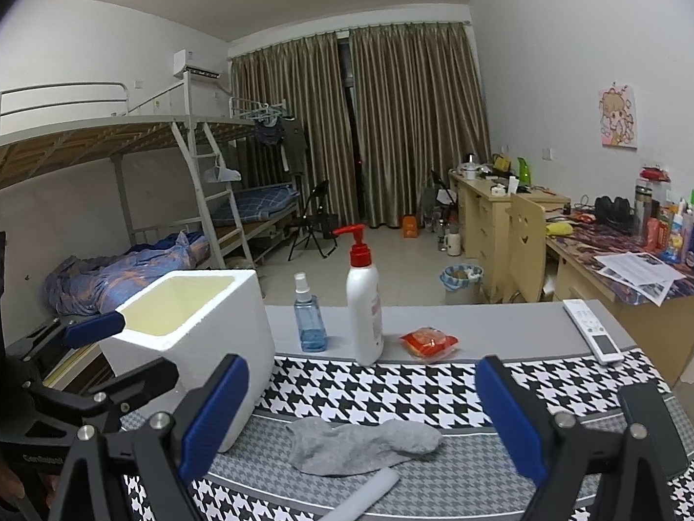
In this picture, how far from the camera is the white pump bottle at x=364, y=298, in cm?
It's about 38.3 centimeters away.
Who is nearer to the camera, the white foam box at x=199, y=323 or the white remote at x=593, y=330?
The white foam box is the nearer one.
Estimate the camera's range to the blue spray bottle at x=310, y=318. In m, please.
The blue spray bottle at x=310, y=318 sits about 0.450 meters away.
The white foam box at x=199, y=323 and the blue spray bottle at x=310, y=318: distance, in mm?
~205 millimeters
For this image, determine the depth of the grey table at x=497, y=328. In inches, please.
I'd estimate 18.4 inches.
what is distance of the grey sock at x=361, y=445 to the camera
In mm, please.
That's 279 millimeters.
